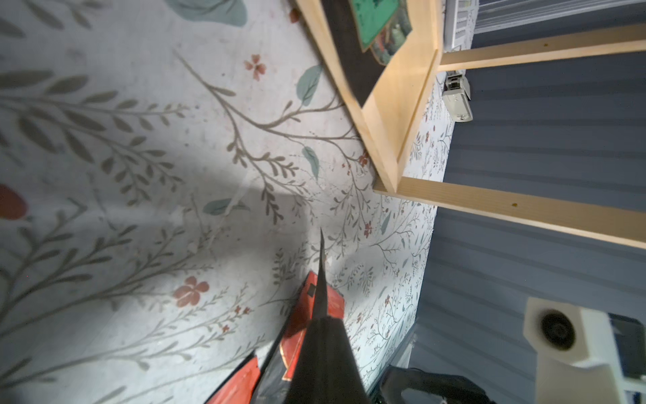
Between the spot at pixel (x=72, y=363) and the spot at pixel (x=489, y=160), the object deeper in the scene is the spot at pixel (x=489, y=160).
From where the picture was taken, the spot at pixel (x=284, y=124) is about 12.9 cm away.
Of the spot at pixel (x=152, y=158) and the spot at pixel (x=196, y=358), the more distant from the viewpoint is the spot at pixel (x=196, y=358).
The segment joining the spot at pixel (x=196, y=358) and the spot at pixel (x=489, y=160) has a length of 65.0 cm.
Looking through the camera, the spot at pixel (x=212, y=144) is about 9.9 cm away.
